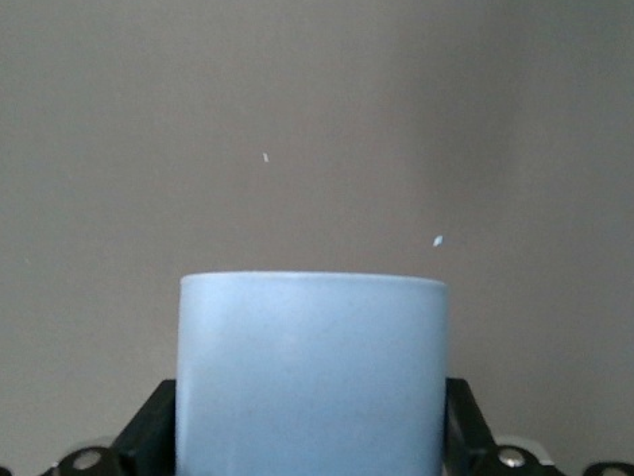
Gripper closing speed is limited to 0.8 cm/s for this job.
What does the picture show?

A pale blue, cup-like object sits between black gripper parts in front of a plain brownish-grey surface with a couple of tiny white marks.

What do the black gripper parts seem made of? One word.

Plastic

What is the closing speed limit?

0.8 cm/s

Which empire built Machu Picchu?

Machu Picchu was built by the Inca Empire.

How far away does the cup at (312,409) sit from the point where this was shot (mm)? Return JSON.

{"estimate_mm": 118}

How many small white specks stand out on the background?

Two

